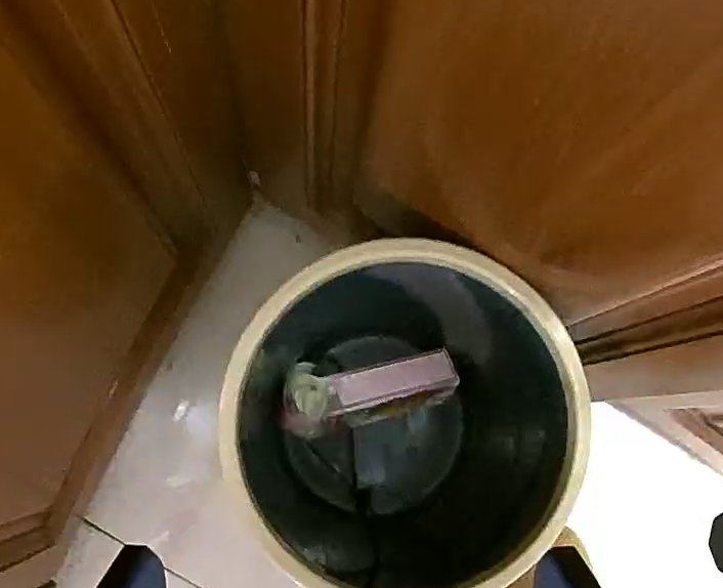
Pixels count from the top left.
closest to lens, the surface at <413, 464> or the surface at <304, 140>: the surface at <304, 140>
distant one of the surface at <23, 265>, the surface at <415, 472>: the surface at <415, 472>
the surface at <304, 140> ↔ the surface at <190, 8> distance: 160 mm
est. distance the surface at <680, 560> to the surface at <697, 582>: 41 mm
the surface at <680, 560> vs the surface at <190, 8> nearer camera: the surface at <190, 8>
